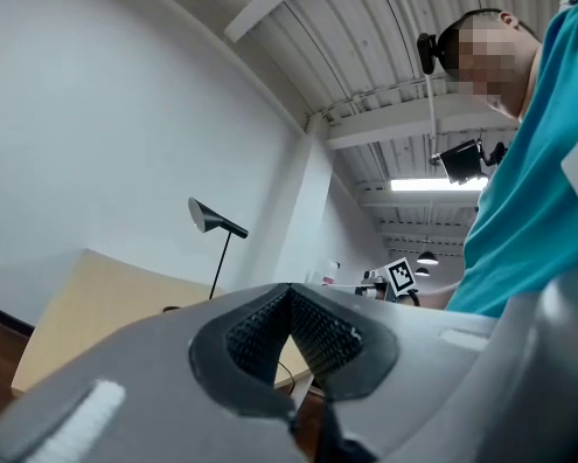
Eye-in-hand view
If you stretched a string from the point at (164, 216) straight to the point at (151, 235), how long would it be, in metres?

My estimate is 0.186 metres.

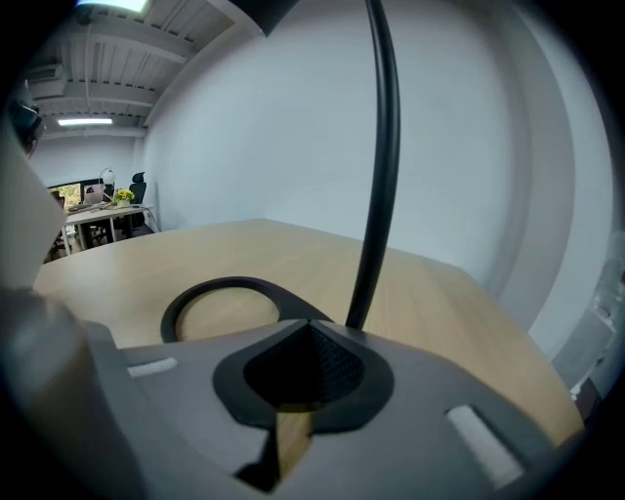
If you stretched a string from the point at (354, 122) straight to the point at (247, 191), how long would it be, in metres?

My estimate is 1.064 metres.

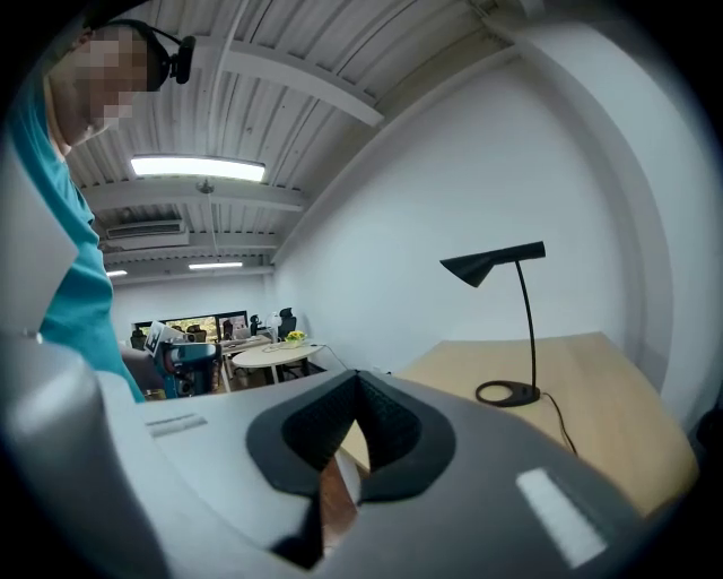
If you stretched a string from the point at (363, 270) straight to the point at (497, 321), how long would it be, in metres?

My estimate is 1.587 metres.

